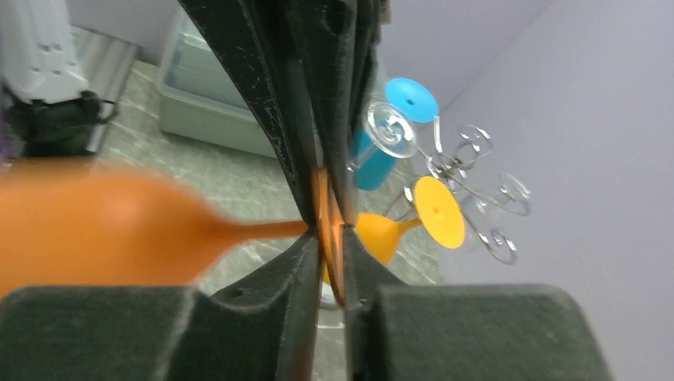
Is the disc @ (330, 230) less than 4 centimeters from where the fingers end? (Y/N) Y
